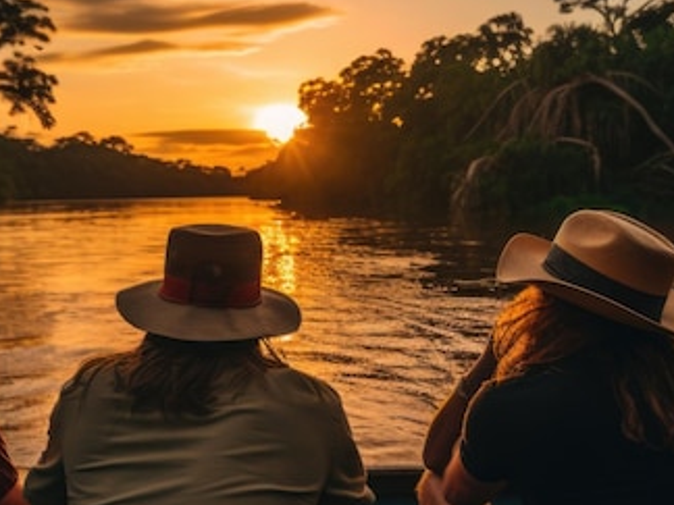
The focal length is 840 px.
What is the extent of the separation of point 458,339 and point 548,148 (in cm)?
2762

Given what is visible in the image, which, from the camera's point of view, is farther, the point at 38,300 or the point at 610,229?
the point at 38,300

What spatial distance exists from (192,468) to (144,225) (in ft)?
105

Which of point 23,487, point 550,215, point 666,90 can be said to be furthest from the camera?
point 666,90

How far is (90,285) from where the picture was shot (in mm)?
13839

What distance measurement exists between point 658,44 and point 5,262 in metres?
36.5

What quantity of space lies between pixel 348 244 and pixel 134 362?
21.0m

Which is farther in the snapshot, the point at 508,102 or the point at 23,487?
the point at 508,102

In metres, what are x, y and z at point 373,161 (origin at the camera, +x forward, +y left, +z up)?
(63.02, -2.74, 6.92)

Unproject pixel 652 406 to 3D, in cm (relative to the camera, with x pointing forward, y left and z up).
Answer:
(187, -69, -34)

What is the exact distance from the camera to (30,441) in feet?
19.4

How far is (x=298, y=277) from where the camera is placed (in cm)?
1524

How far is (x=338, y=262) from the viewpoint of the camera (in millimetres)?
17762

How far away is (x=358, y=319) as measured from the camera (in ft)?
35.4

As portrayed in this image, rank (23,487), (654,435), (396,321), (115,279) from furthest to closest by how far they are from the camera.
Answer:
(115,279)
(396,321)
(23,487)
(654,435)

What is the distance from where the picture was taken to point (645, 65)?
1629 inches

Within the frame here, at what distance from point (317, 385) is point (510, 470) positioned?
50 cm

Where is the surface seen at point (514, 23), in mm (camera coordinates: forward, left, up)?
(57159, -12228, 15750)

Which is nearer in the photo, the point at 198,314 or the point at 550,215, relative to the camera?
the point at 198,314

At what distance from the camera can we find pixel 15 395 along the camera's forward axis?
708cm

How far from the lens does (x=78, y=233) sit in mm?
26600

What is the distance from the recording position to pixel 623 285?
2038 millimetres

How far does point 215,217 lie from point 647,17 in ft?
102
